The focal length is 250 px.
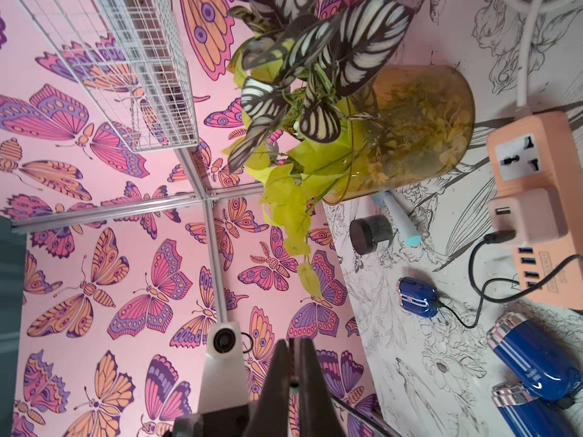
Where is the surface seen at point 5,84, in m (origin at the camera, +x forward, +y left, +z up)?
(0.398, 0.464, 0.203)

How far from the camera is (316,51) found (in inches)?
6.14

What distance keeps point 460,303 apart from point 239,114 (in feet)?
1.797

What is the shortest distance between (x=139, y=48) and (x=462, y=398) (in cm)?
69.3

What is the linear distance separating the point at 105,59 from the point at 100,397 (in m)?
0.790

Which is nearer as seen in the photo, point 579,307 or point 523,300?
point 579,307

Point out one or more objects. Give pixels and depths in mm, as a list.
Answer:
- adapter [525,212]: 192 mm

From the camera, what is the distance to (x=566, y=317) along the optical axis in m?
0.238

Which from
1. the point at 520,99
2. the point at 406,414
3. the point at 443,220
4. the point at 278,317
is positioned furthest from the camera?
the point at 278,317

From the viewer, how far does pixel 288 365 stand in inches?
3.17

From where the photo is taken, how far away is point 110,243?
2.621 feet

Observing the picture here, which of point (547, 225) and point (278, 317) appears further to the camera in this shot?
point (278, 317)

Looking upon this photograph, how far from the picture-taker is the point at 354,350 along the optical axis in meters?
0.808

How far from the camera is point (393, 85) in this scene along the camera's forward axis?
0.276 m

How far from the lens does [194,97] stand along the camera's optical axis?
1.656 ft

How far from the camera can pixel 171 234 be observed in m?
0.833

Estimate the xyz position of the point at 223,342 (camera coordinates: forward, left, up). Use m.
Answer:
(0.259, 0.071, -0.121)

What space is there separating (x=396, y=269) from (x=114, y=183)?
76.7 centimetres
